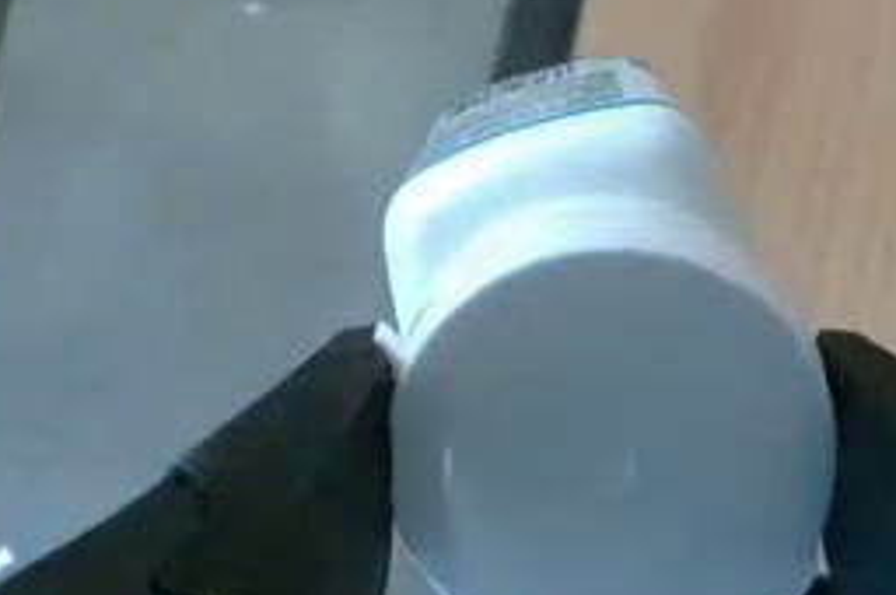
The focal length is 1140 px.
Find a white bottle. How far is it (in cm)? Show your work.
Position in the image: (617, 432)
Opposite edges: (399, 378), (815, 347)
Apparent size = sqrt((815 - 399)^2 + (378 - 347)^2) = 417 px
Real size: about 3.3 cm
Distance from the camera = focal length * real size / apparent size = 1140 * 3.3 / 417 = 9.0 cm
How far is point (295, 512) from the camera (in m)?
0.069
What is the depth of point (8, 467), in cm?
157.1
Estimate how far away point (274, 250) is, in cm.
147.6
